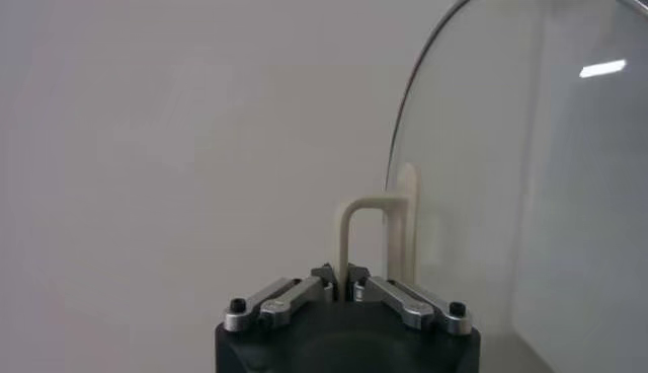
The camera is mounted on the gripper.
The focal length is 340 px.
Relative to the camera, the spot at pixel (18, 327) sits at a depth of 687 millimeters.
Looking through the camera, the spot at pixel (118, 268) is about 652 millimeters away.
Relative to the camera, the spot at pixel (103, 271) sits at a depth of 656 millimeters.
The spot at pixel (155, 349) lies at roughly 664 millimeters from the camera.
